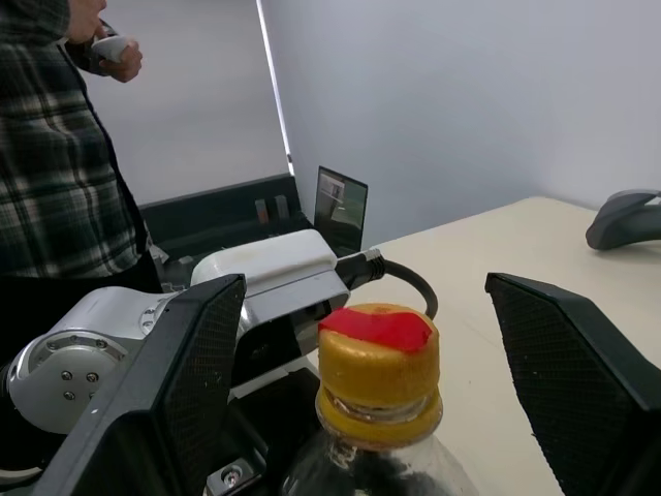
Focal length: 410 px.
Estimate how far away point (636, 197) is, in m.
0.486
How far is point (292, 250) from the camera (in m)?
0.149
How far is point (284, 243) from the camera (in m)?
0.152
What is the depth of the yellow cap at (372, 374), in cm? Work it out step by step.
Real size ≈ 2.6 cm
Edge pixels: (320, 374), (439, 374)
Apparent size = 439 - 320 = 119 px
Depth = focal length * real size / apparent size = 410 * 2.6 / 119 = 9.0 cm
